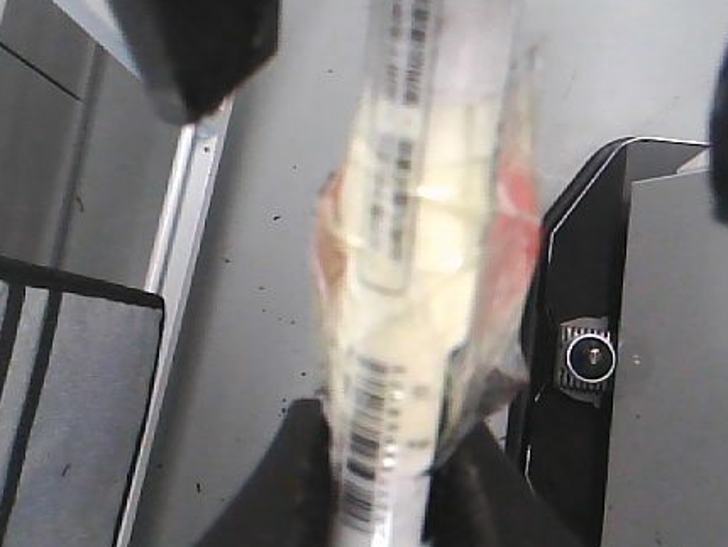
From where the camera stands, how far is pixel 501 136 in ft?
0.275

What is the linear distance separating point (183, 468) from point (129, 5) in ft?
3.327

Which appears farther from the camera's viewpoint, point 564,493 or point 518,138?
point 564,493

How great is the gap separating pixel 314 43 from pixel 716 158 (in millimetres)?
1085

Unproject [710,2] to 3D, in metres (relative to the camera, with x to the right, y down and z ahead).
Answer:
(0.442, -0.346, 1.045)

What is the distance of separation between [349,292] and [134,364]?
0.519 m

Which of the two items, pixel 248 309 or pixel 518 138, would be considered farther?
pixel 248 309

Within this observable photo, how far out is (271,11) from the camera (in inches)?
3.65

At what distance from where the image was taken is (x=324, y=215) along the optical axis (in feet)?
0.315

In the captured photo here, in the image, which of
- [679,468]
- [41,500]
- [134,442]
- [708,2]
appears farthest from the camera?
[708,2]

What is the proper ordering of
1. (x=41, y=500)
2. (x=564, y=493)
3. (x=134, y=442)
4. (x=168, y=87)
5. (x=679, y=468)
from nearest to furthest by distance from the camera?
(x=168, y=87), (x=41, y=500), (x=134, y=442), (x=679, y=468), (x=564, y=493)

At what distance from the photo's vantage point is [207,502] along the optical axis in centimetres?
102.9

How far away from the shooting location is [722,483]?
624 mm

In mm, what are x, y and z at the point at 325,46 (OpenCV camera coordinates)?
(-51, -305, 1107)

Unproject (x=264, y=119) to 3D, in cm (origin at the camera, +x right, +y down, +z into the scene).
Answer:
(-13.1, -20.5, 110.1)

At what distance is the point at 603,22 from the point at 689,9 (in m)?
0.108

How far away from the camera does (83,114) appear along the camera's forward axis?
1097 millimetres

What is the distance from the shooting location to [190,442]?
3.414 feet

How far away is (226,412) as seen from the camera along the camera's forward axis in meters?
1.042

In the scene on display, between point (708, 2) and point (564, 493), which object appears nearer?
point (564, 493)

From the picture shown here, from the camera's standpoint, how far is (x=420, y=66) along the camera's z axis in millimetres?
76

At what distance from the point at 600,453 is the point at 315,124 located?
0.537 meters

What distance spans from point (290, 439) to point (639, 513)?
71.4cm
